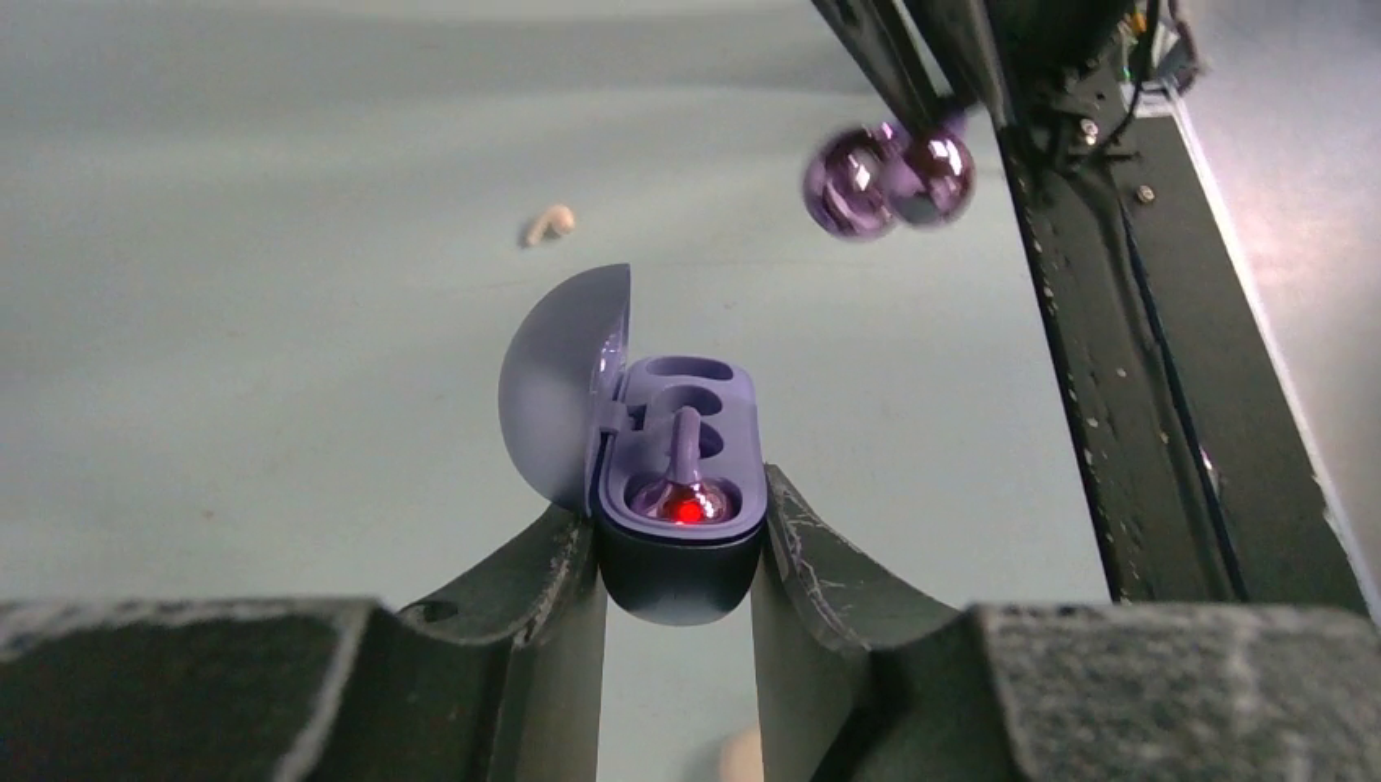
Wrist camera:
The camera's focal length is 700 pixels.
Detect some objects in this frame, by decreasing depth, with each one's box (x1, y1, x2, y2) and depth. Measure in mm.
1. small beige object: [524, 204, 575, 248]; 425 mm
2. metallic purple earbud: [803, 114, 975, 239]; 108 mm

